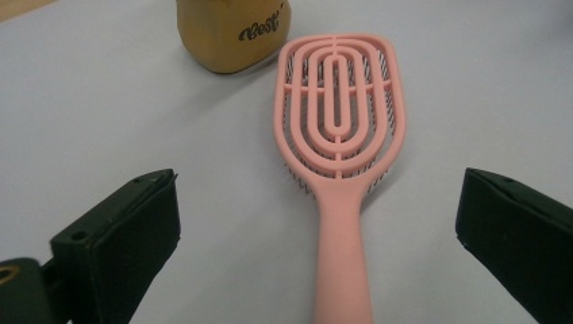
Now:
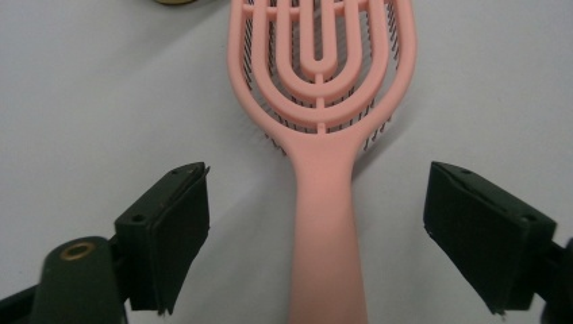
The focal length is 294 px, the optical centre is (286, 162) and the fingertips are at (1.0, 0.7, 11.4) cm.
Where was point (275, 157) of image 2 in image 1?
[299, 194]
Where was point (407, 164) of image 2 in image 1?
[400, 204]
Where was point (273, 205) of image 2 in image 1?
[297, 232]
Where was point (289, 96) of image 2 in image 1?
[316, 150]
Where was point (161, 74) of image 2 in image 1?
[210, 126]
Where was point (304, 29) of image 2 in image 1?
[327, 104]
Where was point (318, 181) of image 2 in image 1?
[335, 214]
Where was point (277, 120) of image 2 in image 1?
[307, 167]
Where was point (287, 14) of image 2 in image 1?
[315, 92]
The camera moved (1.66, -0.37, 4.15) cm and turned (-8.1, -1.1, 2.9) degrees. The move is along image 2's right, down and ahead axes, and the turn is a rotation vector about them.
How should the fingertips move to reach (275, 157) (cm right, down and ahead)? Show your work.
Match in image 1: (299, 194)
Lens distortion: small
With the camera's turn undone = (299, 194) rotated by (8.1, 1.1, -2.9) degrees = (305, 151)
Parallax in x = 305 - 275 = 30 px
Pixels from centre = 305 - 286 = 19 px
Depth = (focal length · move right - pixels from centre · move ahead) / parallax = (294 · 1.66 - 19 · 4.15) / 30 = (488.04 - 78.85) / 30 = 409.19 / 30 = 13.6 cm
Right of the camera = (x - centre x) · depth / focal length = (275 - 286) · 13.6 / 294 = -0.5 cm
Down from the camera = (y - centre y) · depth / focal length = (157 - 162) · 13.6 / 294 = -0.2 cm
Offset = (right, down, depth) - fingertips = (-0.5, -0.2, 13.6) - (1.0, 0.7, 11.4) = (-1.5, -0.9, 2.2) cm
If I closed now, would that point be between the fingertips? no
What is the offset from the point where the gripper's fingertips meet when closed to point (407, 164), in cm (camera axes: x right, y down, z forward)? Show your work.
Match in image 1: (400, 204)
Lens distortion: small
With the camera's turn undone = (400, 204) rotated by (8.1, 1.1, -2.9) degrees = (406, 156)
Parallax in y = 156 - 164 = -8 px, too small to triangulate
Depth by eye ≈ 13.3 cm
Right of the camera = (x - centre x) · depth / focal length = (407 - 286) · 13.3 / 294 = 5.5 cm
Down from the camera = (y - centre y) · depth / focal length = (164 - 162) · 13.3 / 294 = 0.1 cm
Offset = (right, down, depth) - fingertips = (5.5, 0.1, 13.3) - (1.0, 0.7, 11.4) = (4.5, -0.6, 1.9) cm
If I closed now, would that point be between the fingertips? no
